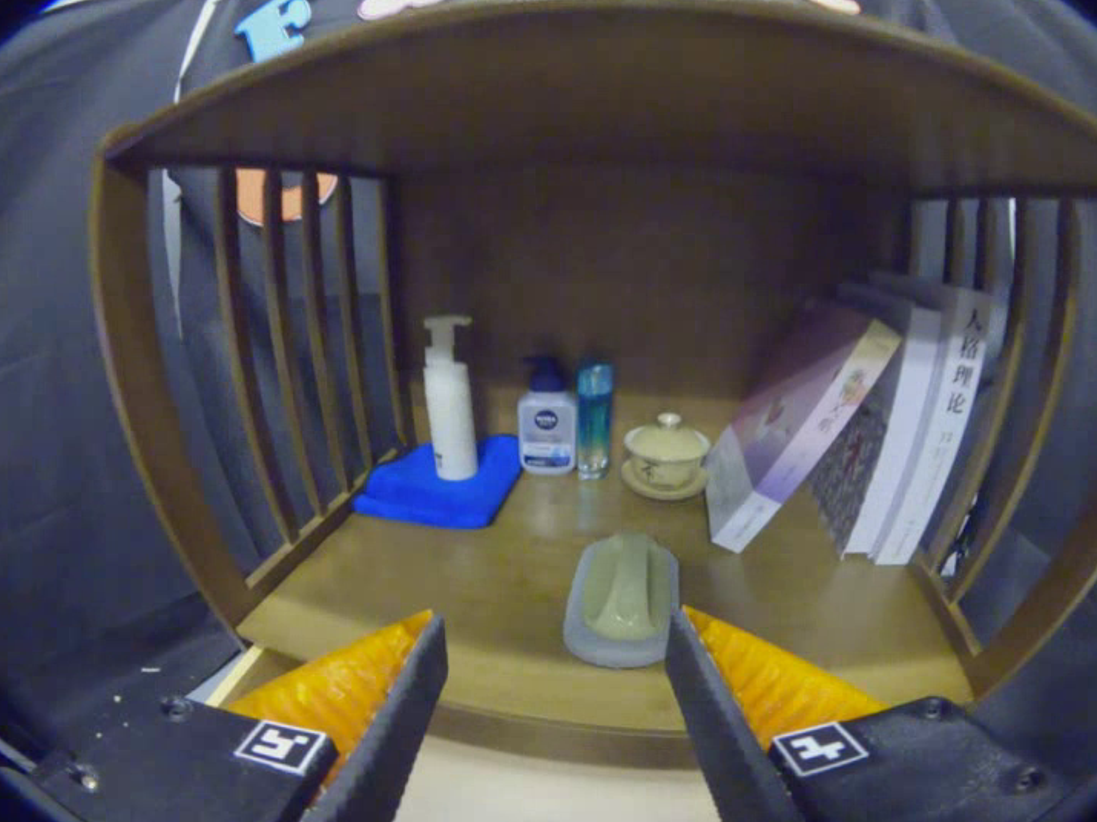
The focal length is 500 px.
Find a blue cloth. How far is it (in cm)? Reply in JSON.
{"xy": [407, 497], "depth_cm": 44.5}
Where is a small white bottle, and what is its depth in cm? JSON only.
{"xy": [543, 428], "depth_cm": 50.3}
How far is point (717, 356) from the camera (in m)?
0.48
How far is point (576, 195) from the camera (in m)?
0.43
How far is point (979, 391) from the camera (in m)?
0.27
